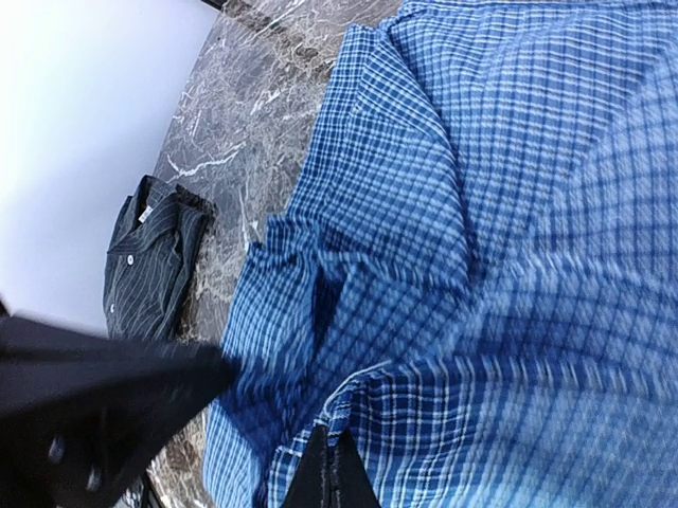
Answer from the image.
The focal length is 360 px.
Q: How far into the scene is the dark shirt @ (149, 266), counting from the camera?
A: 37.3 centimeters
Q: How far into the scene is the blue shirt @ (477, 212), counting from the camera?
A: 15.3 centimeters
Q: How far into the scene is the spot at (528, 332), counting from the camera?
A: 11.5 centimeters
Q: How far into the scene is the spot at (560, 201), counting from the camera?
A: 12.2 centimeters
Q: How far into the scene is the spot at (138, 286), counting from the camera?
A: 38.1 centimeters
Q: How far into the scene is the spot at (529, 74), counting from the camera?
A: 13.3 centimeters
